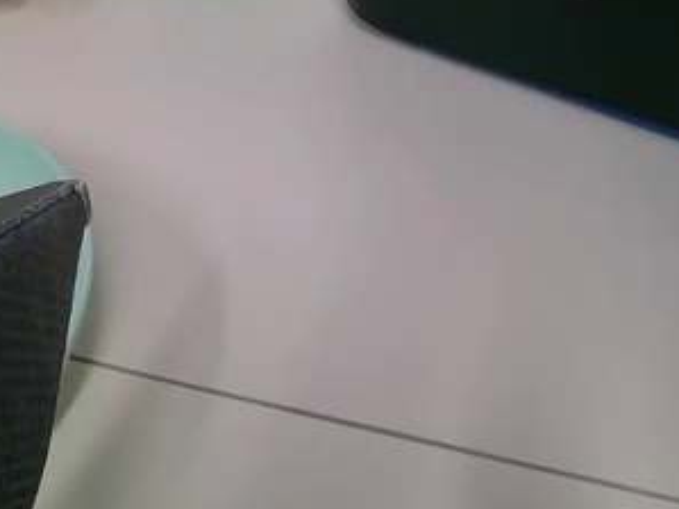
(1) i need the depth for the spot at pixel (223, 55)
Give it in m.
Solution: 0.376 m
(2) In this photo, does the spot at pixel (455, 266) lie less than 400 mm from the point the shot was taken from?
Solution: Yes
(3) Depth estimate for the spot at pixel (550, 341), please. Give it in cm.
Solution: 24.9 cm
